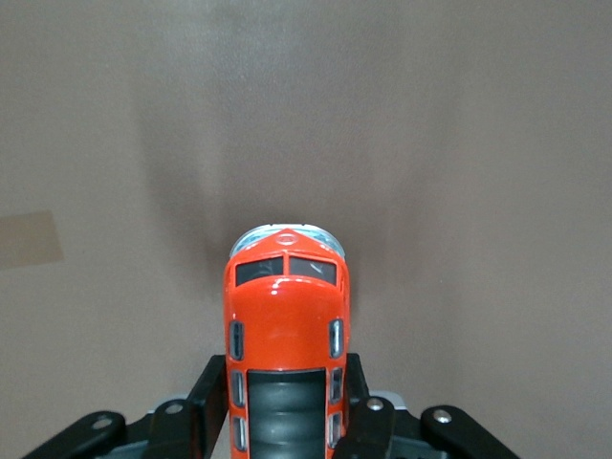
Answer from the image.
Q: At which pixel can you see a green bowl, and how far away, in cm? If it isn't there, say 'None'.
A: None
Q: Point to the bus, then give the depth in cm. If it isn't there, say 'None'.
A: column 285, row 306, 12 cm
Q: How far is point column 278, row 165 from me, looking through this camera? No need to be exact.
A: 16 cm.
